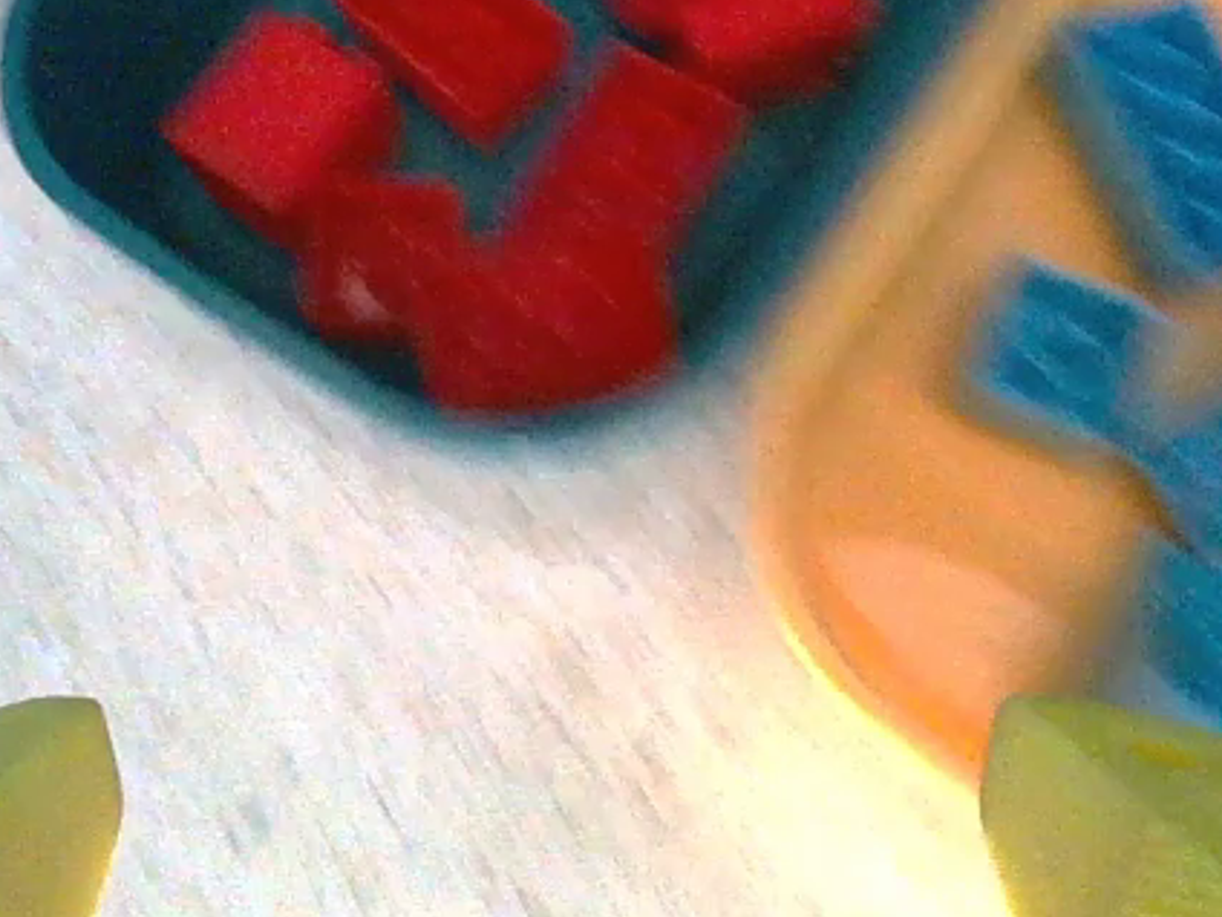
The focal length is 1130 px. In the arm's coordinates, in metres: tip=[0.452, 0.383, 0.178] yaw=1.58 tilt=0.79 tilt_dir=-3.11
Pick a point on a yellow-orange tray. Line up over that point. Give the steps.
Yellow-orange tray: at (874, 497)
Where the gripper would land: (567, 737)
Offset right in the image ≈ 0.067 m
Offset up in the image ≈ 0.048 m
Image right, in the arm's axes = (cos(yaw), sin(yaw)) = (cos(1.58), sin(1.58)) = (-0.009, 1.000)
Image up, in the arm's axes = (-sin(yaw), cos(yaw)) = (-1.000, -0.009)
Move = offset right · image right + offset up · image up = 0.067 · (-0.009, 1.000) + 0.048 · (-1.000, -0.009) = (-0.049, 0.067) m
Goal = tip + move = (0.452, 0.383) + (-0.049, 0.067) = (0.403, 0.450) m
Distance to move = √((-0.049)² + 0.067²) = 0.083 m
Already lined up (within 0.02 m)? 0.083 ≥ 0.02, so no
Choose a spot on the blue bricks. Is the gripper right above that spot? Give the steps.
Blue bricks: at (1177, 122)
Where the gripper would land: (567, 737)
Offset right in the image ≈ 0.135 m
Offset up in the image ≈ 0.125 m
Image right, in the arm's axes = (cos(yaw), sin(yaw)) = (cos(1.58), sin(1.58)) = (-0.009, 1.000)
Image up, in the arm's axes = (-sin(yaw), cos(yaw)) = (-1.000, -0.009)
Move = offset right · image right + offset up · image up = 0.135 · (-0.009, 1.000) + 0.125 · (-1.000, -0.009) = (-0.126, 0.134) m
Goal = tip + move = (0.452, 0.383) + (-0.126, 0.134) = (0.326, 0.517) m
Distance to move = √((-0.126)² + 0.134²) = 0.184 m
Lined up (within 0.02 m)? 0.184 ≥ 0.02, so no
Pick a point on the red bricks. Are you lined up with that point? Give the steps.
Red bricks: at (448, 21)
Where the gripper would land: (567, 737)
Offset right in the image ≈ -0.025 m
Offset up in the image ≈ 0.157 m
Image right, in the arm's axes = (cos(yaw), sin(yaw)) = (cos(1.58), sin(1.58)) = (-0.009, 1.000)
Image up, in the arm's axes = (-sin(yaw), cos(yaw)) = (-1.000, -0.009)
Move = offset right · image right + offset up · image up = -0.025 · (-0.009, 1.000) + 0.157 · (-1.000, -0.009) = (-0.157, -0.026) m
Goal = tip + move = (0.452, 0.383) + (-0.157, -0.026) = (0.295, 0.357) m
Distance to move = √((-0.157)² + (-0.026)²) = 0.159 m
Lined up (within 0.02 m)? 0.159 ≥ 0.02, so no
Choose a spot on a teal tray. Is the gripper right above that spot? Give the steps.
Teal tray: at (82, 36)
Where the gripper would land: (567, 737)
Offset right in the image ≈ -0.099 m
Offset up in the image ≈ 0.139 m
Image right, in the arm's axes = (cos(yaw), sin(yaw)) = (cos(1.58), sin(1.58)) = (-0.009, 1.000)
Image up, in the arm's axes = (-sin(yaw), cos(yaw)) = (-1.000, -0.009)
Move = offset right · image right + offset up · image up = -0.099 · (-0.009, 1.000) + 0.139 · (-1.000, -0.009) = (-0.138, -0.100) m
Goal = tip + move = (0.452, 0.383) + (-0.138, -0.100) = (0.314, 0.283) m
Distance to move = √((-0.138)² + (-0.100)²) = 0.170 m
Lined up (within 0.02 m)? 0.170 ≥ 0.02, so no
